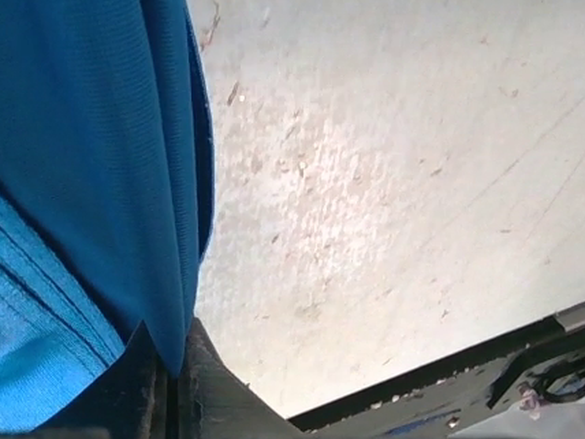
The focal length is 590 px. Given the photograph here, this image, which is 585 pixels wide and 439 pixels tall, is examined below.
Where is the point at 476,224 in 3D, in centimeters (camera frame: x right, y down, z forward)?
(7.3, 0.3, 25.5)

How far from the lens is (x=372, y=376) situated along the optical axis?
0.33m

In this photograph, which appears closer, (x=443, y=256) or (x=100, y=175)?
(x=100, y=175)

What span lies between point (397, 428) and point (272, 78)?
1.082 ft

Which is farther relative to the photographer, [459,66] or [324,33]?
[459,66]

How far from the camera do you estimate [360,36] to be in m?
0.15

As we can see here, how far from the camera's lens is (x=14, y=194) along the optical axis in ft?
0.42

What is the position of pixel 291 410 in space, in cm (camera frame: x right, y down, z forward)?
(-0.1, 10.3, 31.5)

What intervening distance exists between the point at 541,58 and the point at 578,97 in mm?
35

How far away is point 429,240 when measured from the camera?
0.25 m

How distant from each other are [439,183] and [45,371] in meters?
0.15

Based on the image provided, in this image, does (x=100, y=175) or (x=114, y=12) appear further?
(x=100, y=175)

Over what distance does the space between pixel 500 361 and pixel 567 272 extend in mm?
88

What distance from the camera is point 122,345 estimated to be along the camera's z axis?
167mm

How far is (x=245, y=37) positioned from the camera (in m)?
0.14

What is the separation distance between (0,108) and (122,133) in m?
0.03

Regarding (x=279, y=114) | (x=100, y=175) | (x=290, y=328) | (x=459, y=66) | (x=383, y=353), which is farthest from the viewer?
(x=383, y=353)

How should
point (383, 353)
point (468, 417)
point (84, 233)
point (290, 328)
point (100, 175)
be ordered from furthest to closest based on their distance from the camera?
point (468, 417) → point (383, 353) → point (290, 328) → point (84, 233) → point (100, 175)

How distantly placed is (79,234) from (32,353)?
0.05m

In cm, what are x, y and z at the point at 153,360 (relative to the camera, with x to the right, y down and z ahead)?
(-2.5, 2.6, 10.3)

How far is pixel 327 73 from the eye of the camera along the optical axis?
0.15 m

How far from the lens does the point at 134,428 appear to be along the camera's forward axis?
0.239 feet

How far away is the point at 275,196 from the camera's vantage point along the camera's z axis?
18.0 cm
